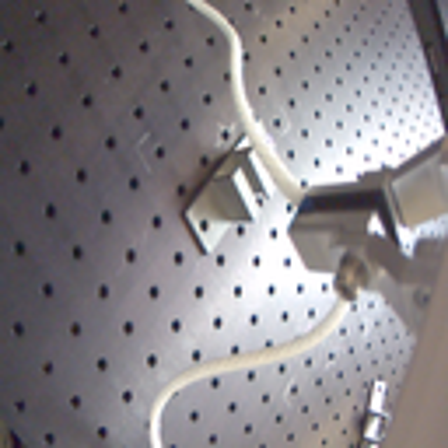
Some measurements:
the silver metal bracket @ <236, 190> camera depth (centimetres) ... 24
